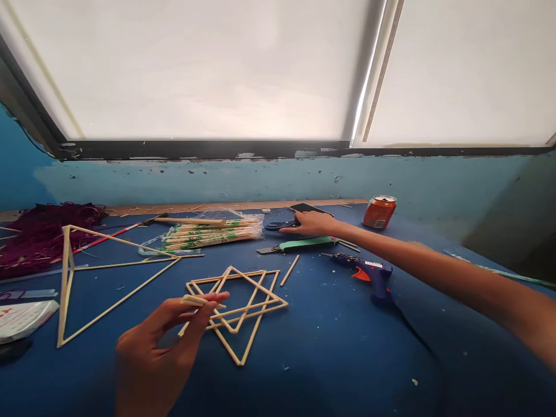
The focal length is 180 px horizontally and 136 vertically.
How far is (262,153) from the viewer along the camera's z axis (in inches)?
26.30

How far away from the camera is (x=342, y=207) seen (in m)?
0.659

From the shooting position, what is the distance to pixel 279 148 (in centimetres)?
66.2

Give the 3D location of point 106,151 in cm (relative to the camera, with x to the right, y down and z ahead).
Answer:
(-56.6, -25.0, 60.2)

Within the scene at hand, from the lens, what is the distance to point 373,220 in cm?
51.0

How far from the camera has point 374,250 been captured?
1.038ft

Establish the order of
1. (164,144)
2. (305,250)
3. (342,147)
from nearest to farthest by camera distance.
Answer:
(305,250), (164,144), (342,147)

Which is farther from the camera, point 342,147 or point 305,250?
point 342,147

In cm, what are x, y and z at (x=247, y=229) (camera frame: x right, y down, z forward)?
(-7.7, 7.3, 46.8)

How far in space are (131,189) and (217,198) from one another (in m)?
0.312

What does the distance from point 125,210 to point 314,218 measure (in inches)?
26.26

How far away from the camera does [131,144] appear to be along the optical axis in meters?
0.603

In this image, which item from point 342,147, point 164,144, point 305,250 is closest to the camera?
point 305,250

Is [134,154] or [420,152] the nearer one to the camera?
[134,154]

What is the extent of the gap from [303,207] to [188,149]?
48.0 centimetres

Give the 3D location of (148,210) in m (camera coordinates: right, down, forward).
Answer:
(-0.458, 0.009, 0.643)

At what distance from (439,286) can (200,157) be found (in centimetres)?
74.1

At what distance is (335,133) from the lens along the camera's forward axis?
2.174ft

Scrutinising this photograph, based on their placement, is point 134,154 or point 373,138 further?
point 373,138

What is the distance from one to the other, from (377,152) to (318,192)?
0.305 meters

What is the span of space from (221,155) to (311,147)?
334mm

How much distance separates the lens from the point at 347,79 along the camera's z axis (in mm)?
585

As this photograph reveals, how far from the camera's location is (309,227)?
0.413 metres
